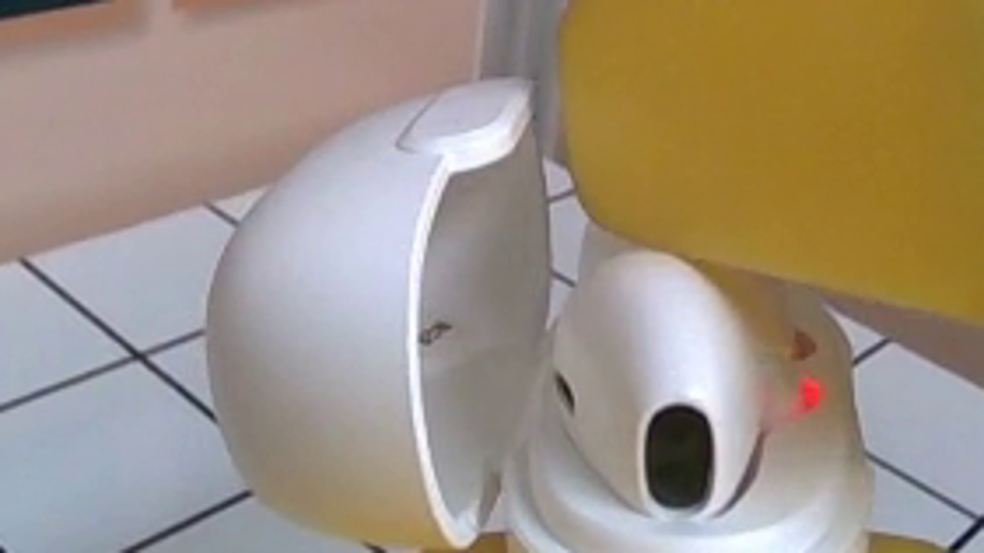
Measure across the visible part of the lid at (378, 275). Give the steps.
Physical size ≈ 2.4 cm
Opposite edges: (378, 113), (378, 544)
Size in the image = 544 - 113 = 431 px
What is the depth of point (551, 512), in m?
0.07
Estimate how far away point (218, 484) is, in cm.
52.0
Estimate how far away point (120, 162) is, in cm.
68.2
